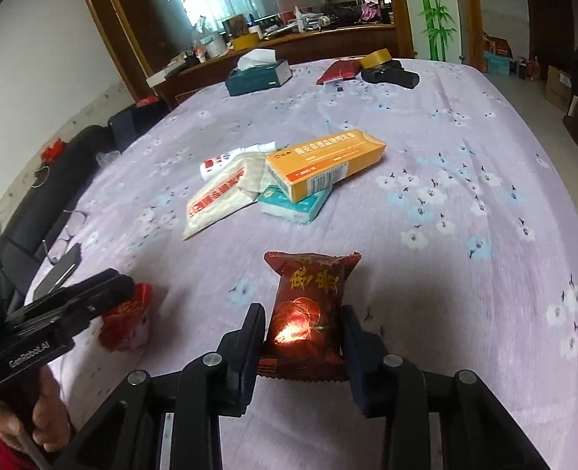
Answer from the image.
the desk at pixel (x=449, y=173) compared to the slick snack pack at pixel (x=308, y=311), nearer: slick snack pack
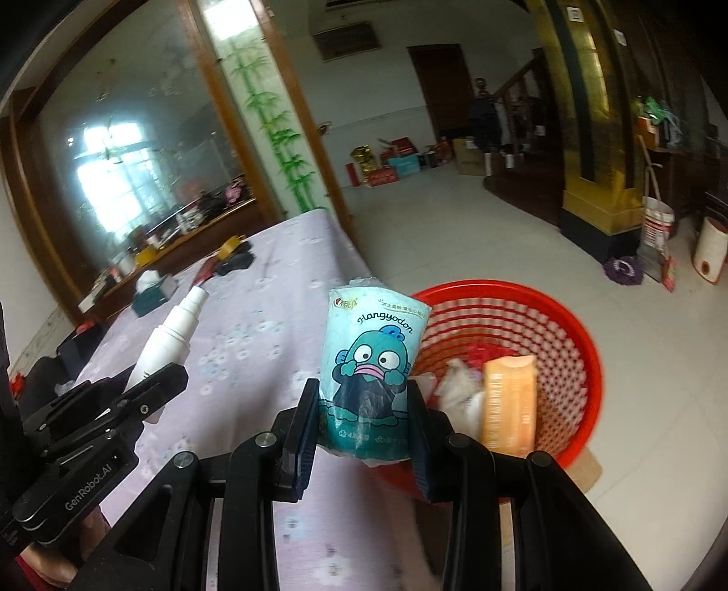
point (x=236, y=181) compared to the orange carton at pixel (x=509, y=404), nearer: orange carton at pixel (x=509, y=404)
